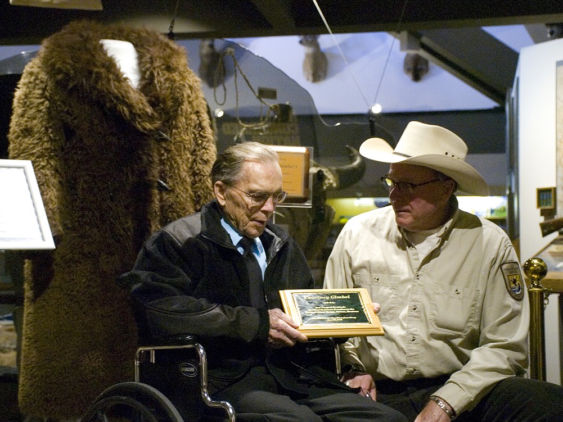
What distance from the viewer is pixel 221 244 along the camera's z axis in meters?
2.41

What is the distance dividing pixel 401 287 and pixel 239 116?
151 cm

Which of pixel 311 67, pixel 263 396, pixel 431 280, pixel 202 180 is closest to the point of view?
pixel 263 396

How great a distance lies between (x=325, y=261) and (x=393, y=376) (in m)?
1.18

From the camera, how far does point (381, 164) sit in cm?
372

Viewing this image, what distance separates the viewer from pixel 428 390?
2562 mm

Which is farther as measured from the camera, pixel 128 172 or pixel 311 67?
pixel 311 67

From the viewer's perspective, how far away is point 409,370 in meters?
2.57

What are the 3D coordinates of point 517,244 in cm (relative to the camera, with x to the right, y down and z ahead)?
(156, 22, 440)

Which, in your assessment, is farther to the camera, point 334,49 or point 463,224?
point 334,49

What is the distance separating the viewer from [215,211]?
254 cm

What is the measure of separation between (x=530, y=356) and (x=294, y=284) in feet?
4.79

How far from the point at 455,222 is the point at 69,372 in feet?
5.89

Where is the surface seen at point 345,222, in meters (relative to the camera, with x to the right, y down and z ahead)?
(0.36, 0.06, 3.77)

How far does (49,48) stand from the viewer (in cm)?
292

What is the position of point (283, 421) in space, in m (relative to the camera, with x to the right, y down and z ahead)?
(0.01, 0.66, 2.08)

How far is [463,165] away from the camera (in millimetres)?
2721

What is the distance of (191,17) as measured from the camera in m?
4.20

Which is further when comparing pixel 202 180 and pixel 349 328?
pixel 202 180

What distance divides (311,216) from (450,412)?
1.56m

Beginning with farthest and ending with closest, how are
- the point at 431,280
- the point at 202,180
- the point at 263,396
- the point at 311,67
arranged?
the point at 311,67, the point at 202,180, the point at 431,280, the point at 263,396

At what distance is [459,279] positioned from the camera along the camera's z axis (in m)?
2.64

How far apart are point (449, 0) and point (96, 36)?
2254 millimetres
